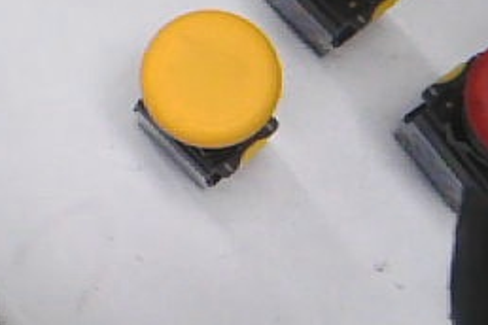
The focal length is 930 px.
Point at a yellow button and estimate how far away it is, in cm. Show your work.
Location: (210, 65)
Opposite edges: (140, 79), (280, 79)
Apparent span = 280 - 140 = 140 px
True span ≈ 3.7 cm
Distance from the camera = focal length * true span / apparent span = 930 * 3.7 / 140 = 24.6 cm
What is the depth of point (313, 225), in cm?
30.8
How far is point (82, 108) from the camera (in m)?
0.322
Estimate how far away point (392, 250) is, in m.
0.305
